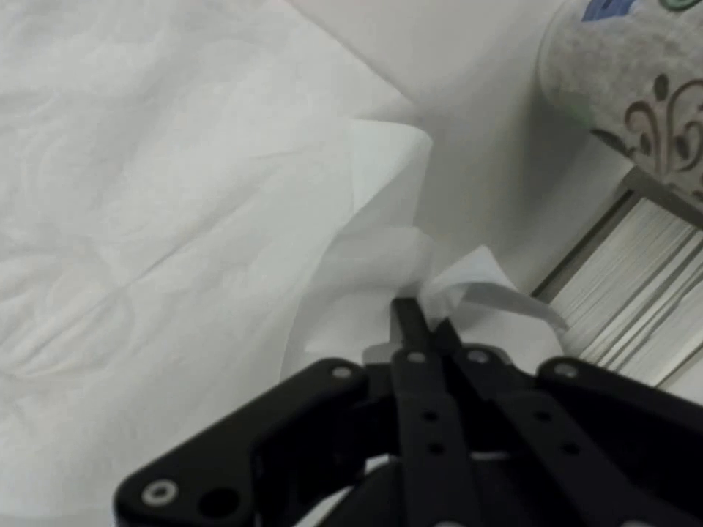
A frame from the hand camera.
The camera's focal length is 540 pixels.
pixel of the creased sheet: (34, 182)
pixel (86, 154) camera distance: 0.198m
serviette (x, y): (356, 288)
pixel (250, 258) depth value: 0.247m
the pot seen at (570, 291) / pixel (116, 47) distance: pot not found
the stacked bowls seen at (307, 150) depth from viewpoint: not visible
